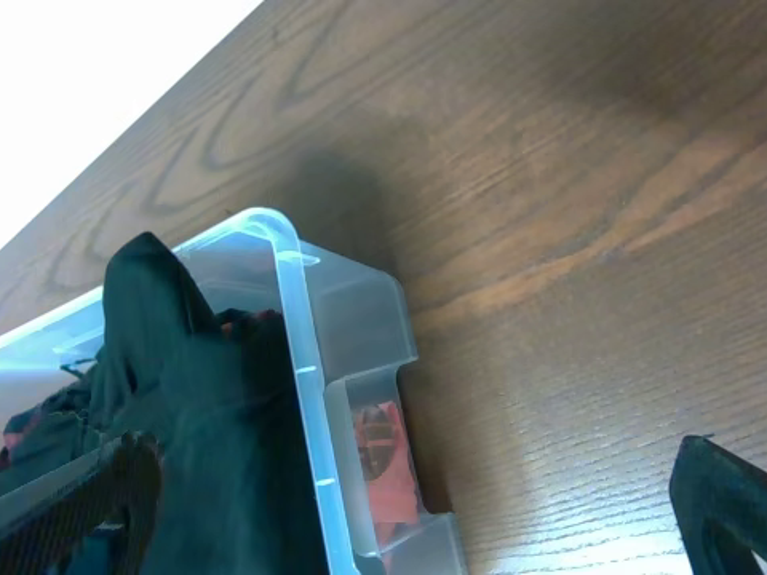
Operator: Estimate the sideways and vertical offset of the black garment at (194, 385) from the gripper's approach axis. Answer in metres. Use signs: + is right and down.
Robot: -0.104, 0.072
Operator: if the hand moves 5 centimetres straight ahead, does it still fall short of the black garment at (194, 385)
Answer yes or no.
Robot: yes
